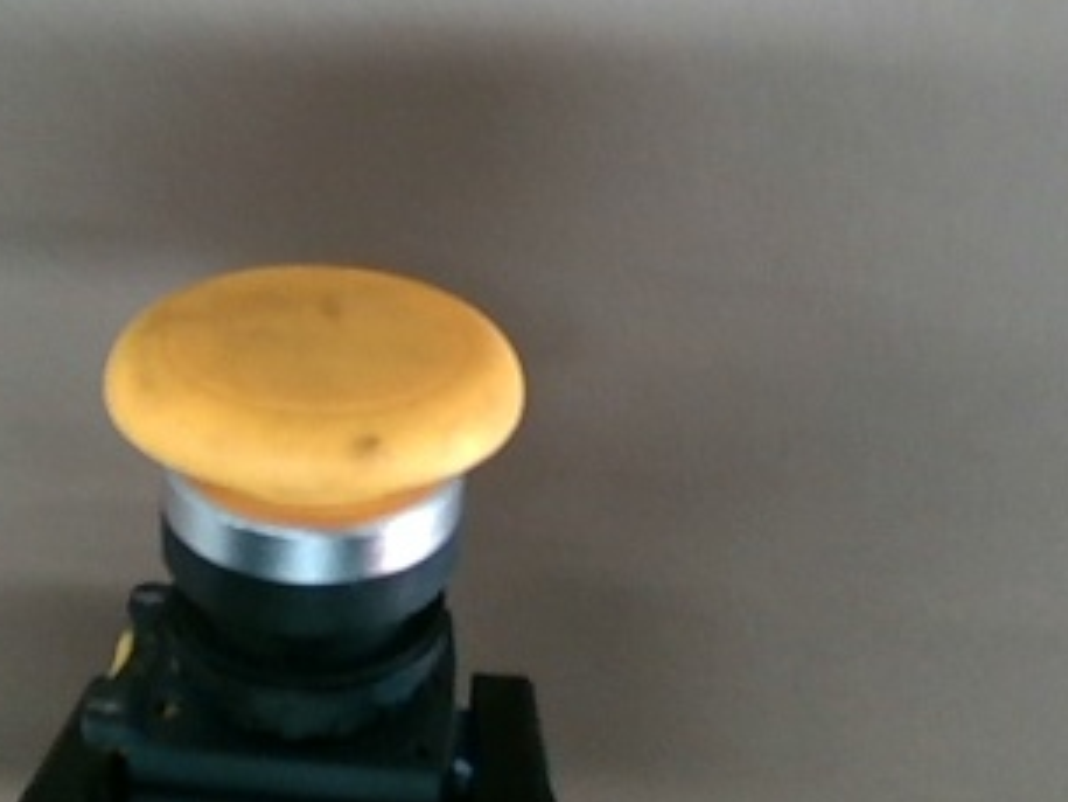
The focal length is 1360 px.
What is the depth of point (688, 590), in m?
0.189
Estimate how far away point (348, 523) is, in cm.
12.2
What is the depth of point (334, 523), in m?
0.122
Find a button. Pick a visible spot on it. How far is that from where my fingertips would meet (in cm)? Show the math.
Where the fingertips would meet: at (315, 761), depth ≈ 16.4 cm
Button: at (313, 393), depth ≈ 12.4 cm
Forward = object depth − fingertip depth = 12.4 − 16.4 = -4.0 cm
Right of the fingertips ≈ 0.2 cm
Down from the fingertips ≈ -4.8 cm
Straight-line distance = √(forward² + right² + down²) = √((-4.0)² + 0.2² + (-4.8)²) = 6.3 cm
